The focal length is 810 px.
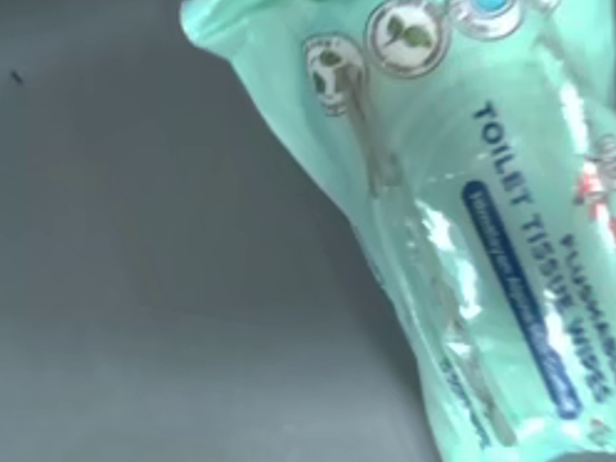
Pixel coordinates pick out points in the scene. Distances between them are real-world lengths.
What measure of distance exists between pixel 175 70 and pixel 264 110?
2.0 centimetres

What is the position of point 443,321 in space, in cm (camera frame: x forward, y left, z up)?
(15.1, -2.6, -1.7)

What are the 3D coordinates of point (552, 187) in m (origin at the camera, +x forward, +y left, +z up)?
(0.143, -0.044, 0.008)

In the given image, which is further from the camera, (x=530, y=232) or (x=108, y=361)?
(x=108, y=361)

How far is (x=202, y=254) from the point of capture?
177 mm

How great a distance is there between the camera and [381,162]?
14.7cm

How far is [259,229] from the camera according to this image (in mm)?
175

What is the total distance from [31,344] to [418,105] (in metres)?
0.097

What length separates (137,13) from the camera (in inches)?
6.64

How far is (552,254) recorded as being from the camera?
5.66 inches

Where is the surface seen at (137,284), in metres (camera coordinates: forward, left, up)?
(0.178, 0.035, -0.012)

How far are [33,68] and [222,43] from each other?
3.9 centimetres

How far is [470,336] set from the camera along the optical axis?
0.150 metres

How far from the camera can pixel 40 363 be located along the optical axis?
18.0 cm

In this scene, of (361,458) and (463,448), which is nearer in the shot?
(463,448)

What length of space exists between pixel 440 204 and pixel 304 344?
0.168 ft

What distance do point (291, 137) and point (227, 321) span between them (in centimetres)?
4.3

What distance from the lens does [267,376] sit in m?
0.180

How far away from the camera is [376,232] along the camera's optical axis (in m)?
0.154

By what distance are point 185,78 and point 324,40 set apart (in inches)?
1.43
